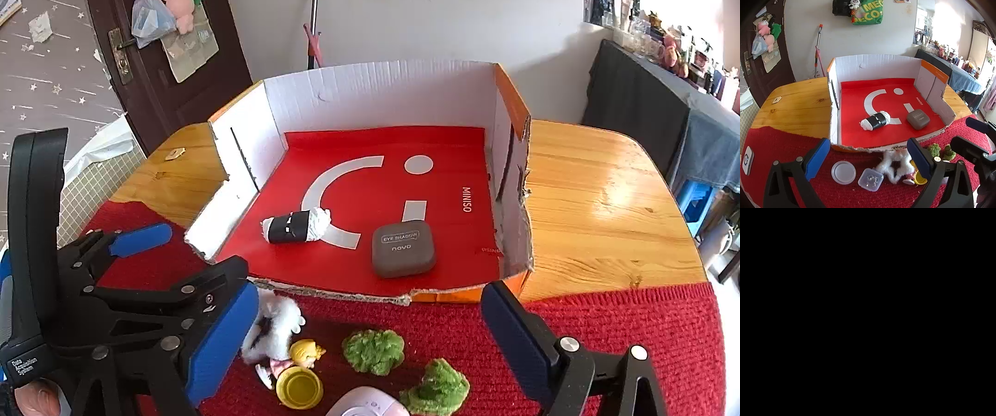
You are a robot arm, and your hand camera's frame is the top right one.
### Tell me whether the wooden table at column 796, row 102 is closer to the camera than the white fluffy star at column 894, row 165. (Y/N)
N

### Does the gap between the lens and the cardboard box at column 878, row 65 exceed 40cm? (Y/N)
N

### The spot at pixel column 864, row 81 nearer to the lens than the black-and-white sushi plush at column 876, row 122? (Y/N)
N

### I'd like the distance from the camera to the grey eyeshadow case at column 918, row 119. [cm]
I'd estimate 19.8cm.

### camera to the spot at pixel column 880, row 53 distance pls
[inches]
I'd estimate 43.0in.

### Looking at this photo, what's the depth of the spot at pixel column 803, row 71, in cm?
Roughly 114.8cm from the viewpoint.

